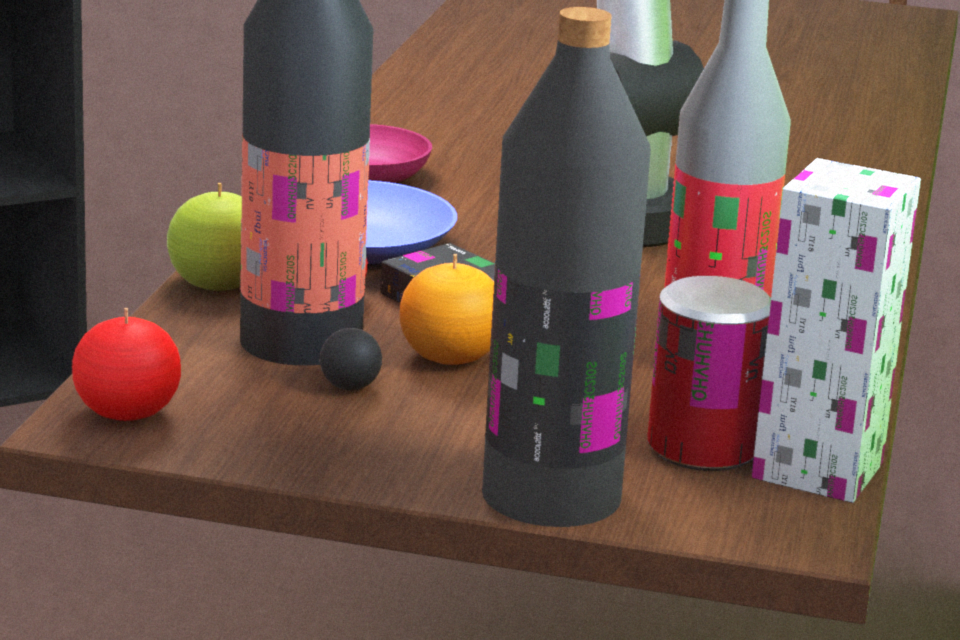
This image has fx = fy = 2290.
Tell me the distance from the viewpoint to the can at (708,372). (Unit: feet) -> The estimated depth of the can at (708,372) from the camera is 4.8 ft.
How far away from the viewer does the bottle at (566,287) sit (feet)? -> The bottle at (566,287) lies at roughly 4.4 ft from the camera.
What's the camera's distance to the box at (834,327) (feet)? -> The depth of the box at (834,327) is 4.7 ft.
